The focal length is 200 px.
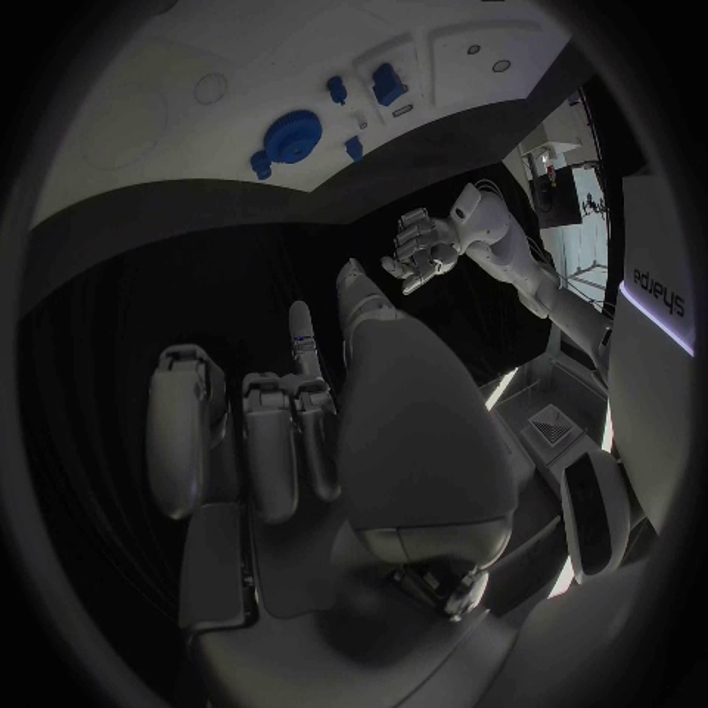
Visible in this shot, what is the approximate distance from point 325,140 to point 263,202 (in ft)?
0.472

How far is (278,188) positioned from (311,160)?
7.0 centimetres

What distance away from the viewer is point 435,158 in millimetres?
346

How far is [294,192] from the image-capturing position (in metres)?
0.300

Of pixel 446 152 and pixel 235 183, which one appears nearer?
pixel 235 183

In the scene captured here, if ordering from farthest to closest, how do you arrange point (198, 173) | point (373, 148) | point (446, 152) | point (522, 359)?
point (522, 359), point (446, 152), point (373, 148), point (198, 173)

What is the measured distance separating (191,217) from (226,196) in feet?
0.175

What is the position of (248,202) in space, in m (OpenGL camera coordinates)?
(-0.157, 0.187, -0.251)

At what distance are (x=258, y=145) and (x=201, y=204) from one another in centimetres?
10.2

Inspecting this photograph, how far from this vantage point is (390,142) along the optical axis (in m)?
0.243

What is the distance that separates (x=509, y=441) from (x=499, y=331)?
186.6 centimetres

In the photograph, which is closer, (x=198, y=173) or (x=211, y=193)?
(x=198, y=173)

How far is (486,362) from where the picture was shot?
1220 mm

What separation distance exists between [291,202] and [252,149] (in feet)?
0.656

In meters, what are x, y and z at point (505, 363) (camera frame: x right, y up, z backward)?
(1.208, -0.065, -1.261)

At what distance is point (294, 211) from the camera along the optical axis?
38.4 cm

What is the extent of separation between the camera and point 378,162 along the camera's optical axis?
308 mm

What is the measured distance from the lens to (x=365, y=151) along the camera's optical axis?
24.9 cm

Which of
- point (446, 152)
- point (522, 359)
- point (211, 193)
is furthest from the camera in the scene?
point (522, 359)

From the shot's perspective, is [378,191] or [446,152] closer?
[446,152]

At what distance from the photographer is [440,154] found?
327 mm

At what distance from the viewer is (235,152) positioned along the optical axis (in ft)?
0.451

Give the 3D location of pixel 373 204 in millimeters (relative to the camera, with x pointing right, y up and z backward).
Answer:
(84, 412, -610)
